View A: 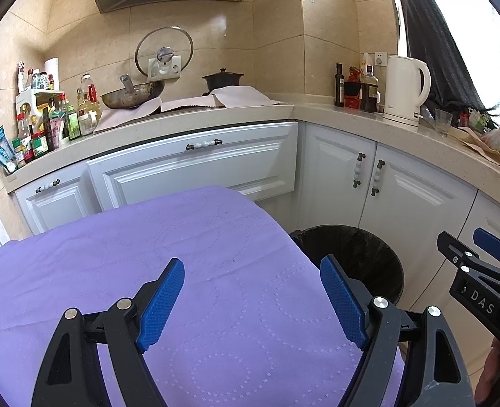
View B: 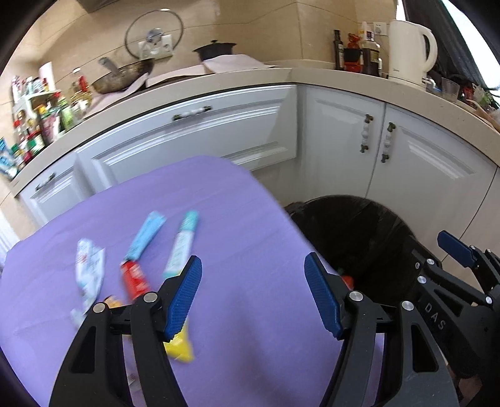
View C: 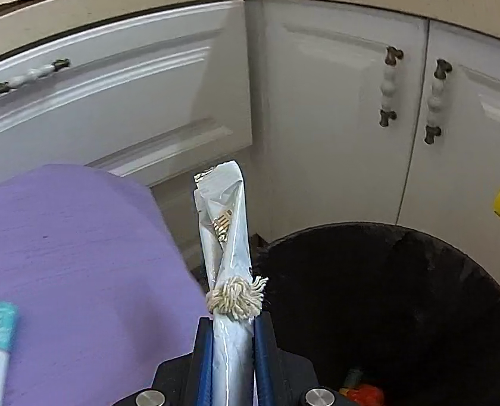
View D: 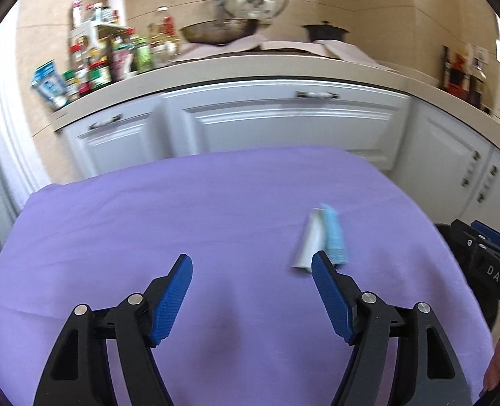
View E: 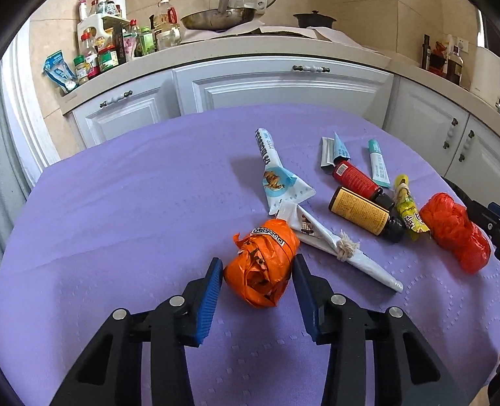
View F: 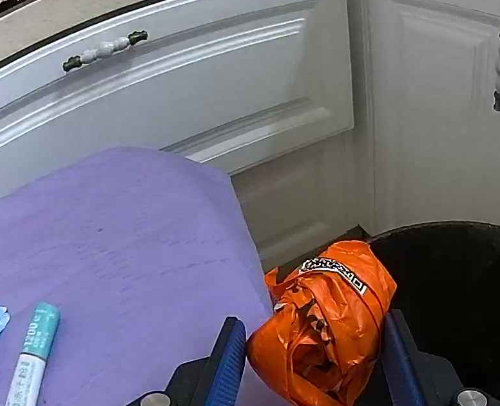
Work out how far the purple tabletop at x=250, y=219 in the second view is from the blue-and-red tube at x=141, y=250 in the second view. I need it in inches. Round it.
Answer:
~5 inches
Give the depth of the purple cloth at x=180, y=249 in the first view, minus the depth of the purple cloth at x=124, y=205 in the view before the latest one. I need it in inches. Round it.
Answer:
5 inches
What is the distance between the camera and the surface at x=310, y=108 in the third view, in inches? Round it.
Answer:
~25 inches
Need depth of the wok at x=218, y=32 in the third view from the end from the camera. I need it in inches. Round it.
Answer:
~20 inches
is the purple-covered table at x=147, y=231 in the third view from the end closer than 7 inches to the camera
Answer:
no
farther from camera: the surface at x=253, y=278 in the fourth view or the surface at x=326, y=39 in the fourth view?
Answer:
the surface at x=326, y=39 in the fourth view
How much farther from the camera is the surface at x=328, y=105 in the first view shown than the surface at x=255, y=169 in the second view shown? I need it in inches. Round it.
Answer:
6 inches
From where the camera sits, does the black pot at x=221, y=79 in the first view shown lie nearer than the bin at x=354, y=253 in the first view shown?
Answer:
no
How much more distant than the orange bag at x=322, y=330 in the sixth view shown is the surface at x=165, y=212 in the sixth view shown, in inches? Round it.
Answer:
~7 inches
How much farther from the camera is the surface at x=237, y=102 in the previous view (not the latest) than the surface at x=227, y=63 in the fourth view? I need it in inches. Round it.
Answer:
4 inches
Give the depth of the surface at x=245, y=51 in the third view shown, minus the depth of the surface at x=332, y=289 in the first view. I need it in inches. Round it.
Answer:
22 inches
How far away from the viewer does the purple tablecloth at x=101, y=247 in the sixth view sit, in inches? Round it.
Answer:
~10 inches
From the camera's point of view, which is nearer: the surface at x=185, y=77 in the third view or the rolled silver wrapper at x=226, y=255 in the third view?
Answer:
the rolled silver wrapper at x=226, y=255 in the third view
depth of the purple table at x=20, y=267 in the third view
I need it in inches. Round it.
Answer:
~9 inches
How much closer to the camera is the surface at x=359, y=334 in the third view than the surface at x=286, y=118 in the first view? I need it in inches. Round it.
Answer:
15 inches
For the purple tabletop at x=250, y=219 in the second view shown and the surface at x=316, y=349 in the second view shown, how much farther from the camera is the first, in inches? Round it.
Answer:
~5 inches
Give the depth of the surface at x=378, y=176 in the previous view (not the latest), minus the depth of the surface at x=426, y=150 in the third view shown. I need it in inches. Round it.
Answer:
-11 inches
